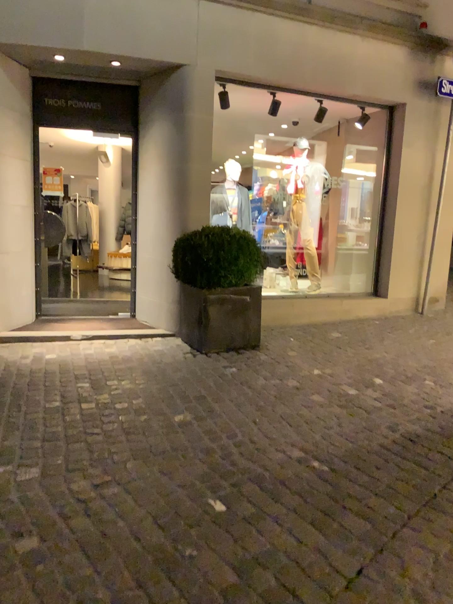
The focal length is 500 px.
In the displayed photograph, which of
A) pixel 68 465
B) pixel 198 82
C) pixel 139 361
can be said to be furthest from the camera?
pixel 198 82

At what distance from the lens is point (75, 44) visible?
4.44m

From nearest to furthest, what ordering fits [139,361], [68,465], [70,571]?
[70,571], [68,465], [139,361]

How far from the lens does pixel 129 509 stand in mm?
2137

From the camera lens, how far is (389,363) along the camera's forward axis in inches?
169

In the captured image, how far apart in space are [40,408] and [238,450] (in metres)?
1.35

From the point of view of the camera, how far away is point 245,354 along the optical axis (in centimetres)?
452

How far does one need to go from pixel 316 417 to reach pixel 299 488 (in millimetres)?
851

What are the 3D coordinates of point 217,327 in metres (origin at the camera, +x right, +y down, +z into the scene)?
(-0.08, 0.29, 4.47)

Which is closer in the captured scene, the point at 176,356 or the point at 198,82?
the point at 176,356

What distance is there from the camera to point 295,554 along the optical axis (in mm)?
1885

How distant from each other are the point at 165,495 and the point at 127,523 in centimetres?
24

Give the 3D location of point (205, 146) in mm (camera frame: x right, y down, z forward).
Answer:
(-199, -1457, 4891)

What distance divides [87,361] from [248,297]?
4.97 feet

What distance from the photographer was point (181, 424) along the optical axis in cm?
301

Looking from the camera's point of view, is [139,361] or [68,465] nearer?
[68,465]

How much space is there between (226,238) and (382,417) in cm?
203

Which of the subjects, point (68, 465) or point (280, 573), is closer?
point (280, 573)

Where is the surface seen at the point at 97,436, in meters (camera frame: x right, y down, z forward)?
(-0.72, 0.79, 2.81)

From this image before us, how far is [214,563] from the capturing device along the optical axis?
183cm

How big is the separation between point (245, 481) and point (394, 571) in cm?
78

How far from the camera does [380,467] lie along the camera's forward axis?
8.37ft

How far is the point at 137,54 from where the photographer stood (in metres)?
4.55
